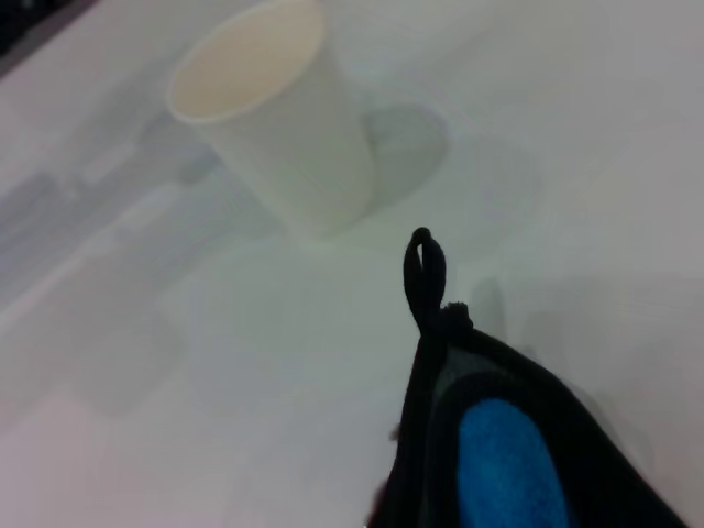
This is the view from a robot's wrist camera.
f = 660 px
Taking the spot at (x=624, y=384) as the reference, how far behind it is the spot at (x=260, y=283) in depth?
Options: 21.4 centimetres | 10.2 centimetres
10.2 centimetres
